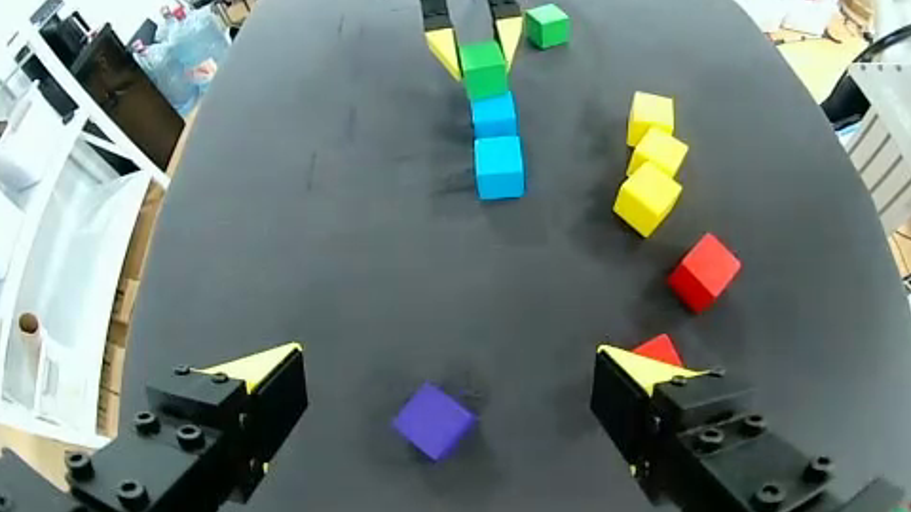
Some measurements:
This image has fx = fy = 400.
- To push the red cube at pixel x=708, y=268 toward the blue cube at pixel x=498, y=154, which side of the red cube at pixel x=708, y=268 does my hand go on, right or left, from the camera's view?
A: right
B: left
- A
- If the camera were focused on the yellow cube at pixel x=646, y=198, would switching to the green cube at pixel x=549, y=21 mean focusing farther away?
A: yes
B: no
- A
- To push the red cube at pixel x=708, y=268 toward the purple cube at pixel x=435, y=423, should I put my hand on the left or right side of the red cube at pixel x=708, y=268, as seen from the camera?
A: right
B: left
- A
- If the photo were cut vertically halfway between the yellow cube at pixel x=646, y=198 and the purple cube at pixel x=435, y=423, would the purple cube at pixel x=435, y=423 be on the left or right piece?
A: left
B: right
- A
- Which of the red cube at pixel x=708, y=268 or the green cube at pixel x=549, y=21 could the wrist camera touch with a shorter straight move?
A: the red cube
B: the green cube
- A
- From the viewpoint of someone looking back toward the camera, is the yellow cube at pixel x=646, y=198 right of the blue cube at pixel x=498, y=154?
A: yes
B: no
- B
